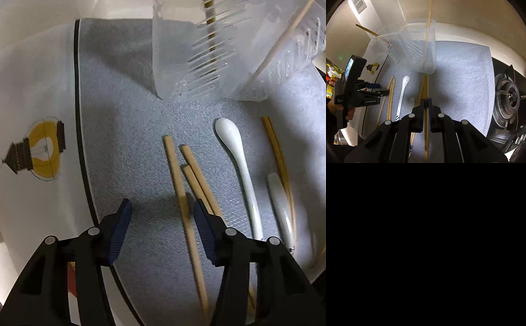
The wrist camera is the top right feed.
camera depth of the spot at x=447, y=88: 20 cm
distance camera to the spot at x=472, y=105: 16 cm
the spot at x=419, y=38 vs the spot at x=371, y=62 nearer: The spot at x=419, y=38
